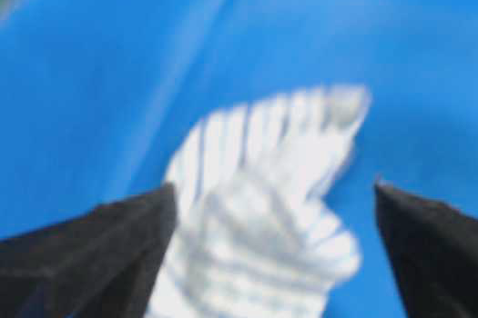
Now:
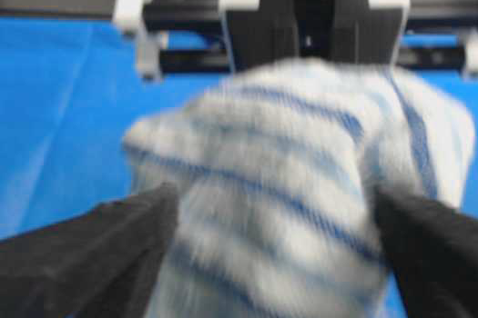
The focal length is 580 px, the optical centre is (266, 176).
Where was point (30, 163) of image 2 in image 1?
out of view
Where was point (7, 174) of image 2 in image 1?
[193, 3]
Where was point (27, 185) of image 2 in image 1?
[211, 15]
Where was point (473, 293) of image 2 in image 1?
on the gripper
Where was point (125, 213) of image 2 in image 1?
on the gripper
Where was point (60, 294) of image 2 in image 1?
on the gripper
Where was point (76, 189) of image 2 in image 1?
[258, 24]
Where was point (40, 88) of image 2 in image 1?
out of view
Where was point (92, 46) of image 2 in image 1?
out of view
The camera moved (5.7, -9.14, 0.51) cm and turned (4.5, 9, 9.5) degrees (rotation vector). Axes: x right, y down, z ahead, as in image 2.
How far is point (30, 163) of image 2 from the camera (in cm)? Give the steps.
In image 1: out of view, so can't triangulate
Estimated depth ≈ 50.2 cm
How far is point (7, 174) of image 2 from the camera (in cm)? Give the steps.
In image 1: (193, 3)
Lens distortion: small
Corrected for the turn = (193, 3) rotated by (-4.5, -9, -9.5) degrees = (76, 68)
Disparity in y = 68 - 174 = -106 px
Pixels from centre = 68 - 176 = -108 px
Depth = (focal length · move down - pixels from centre · move ahead) / disparity = (580 · (-9.14) - (-108) · 0.51) / (-106) = (-5301.2 - (-55.08)) / (-106) = -5246.12 / (-106) = 49.5 cm
